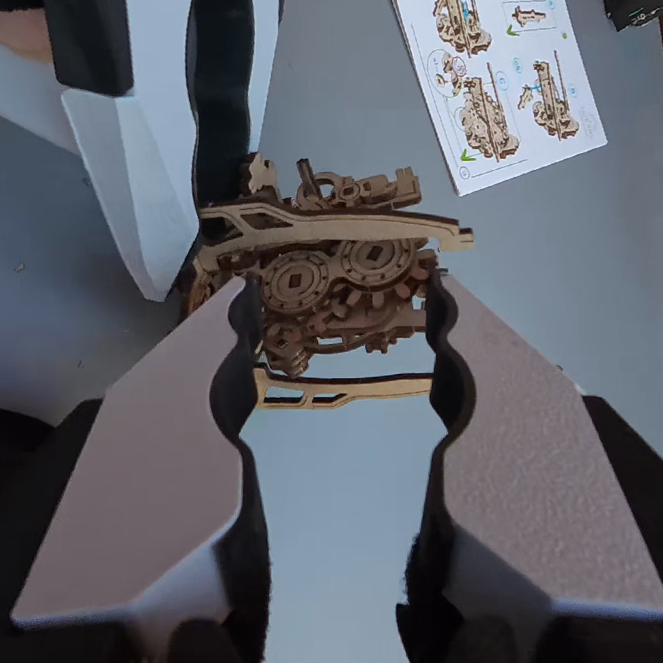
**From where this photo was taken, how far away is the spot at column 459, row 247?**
The camera is 140 mm from the spot at column 459, row 247.

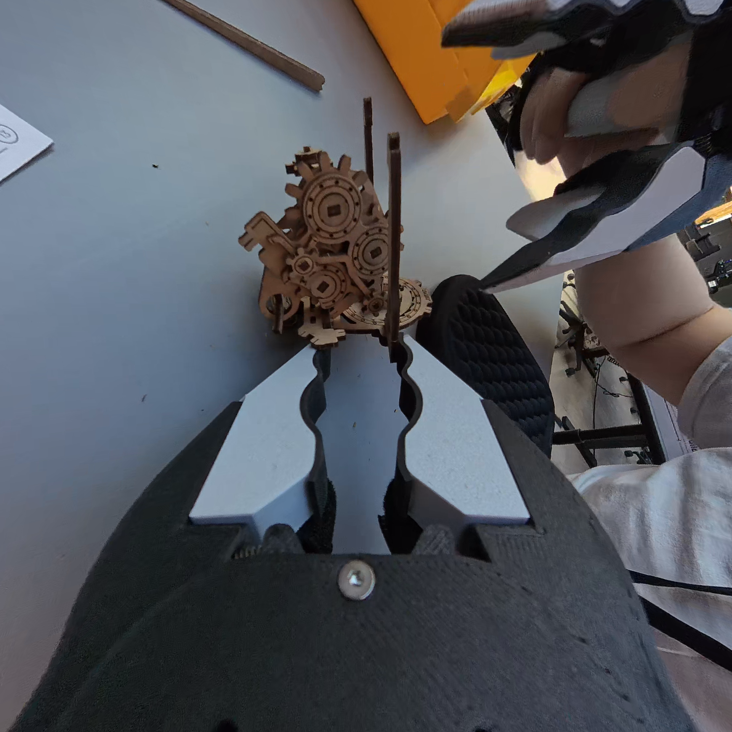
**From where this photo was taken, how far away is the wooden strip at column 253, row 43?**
The camera is 176 mm from the wooden strip at column 253, row 43.

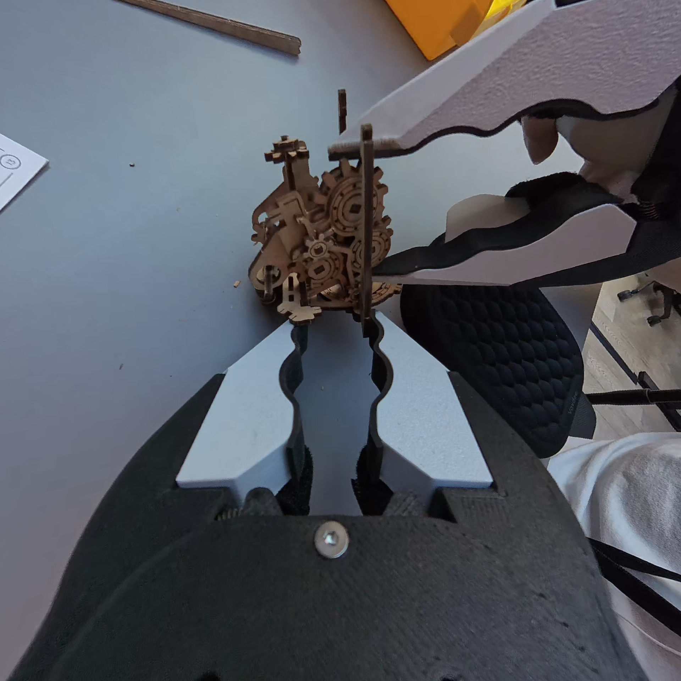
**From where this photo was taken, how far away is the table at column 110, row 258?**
The camera is 130 mm from the table at column 110, row 258.

